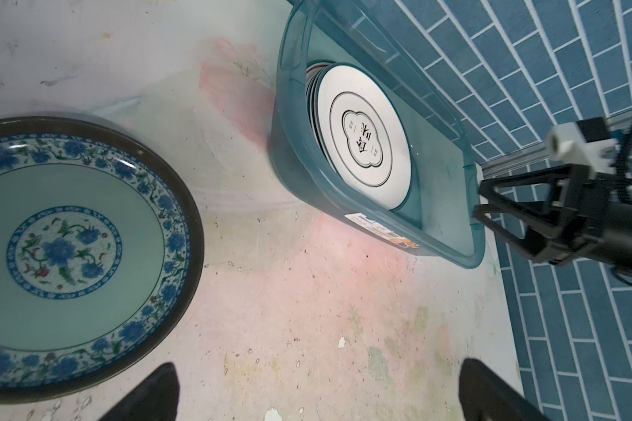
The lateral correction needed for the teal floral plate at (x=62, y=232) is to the left.
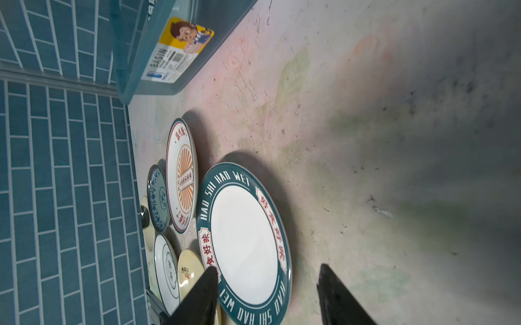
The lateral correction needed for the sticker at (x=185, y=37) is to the left.
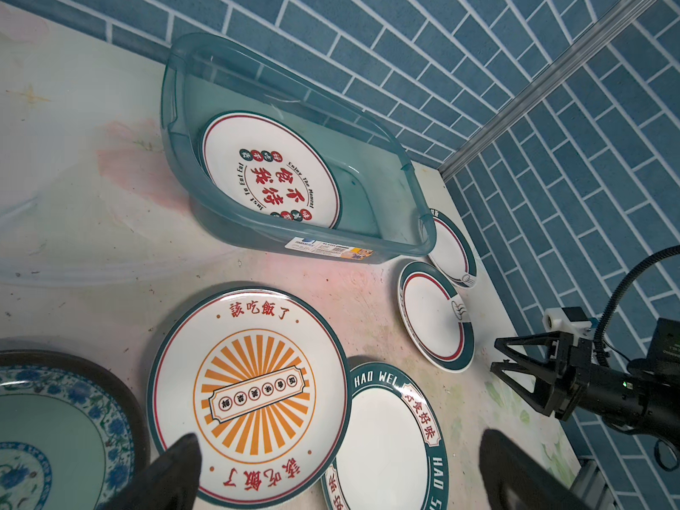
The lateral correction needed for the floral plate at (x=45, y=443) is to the left.
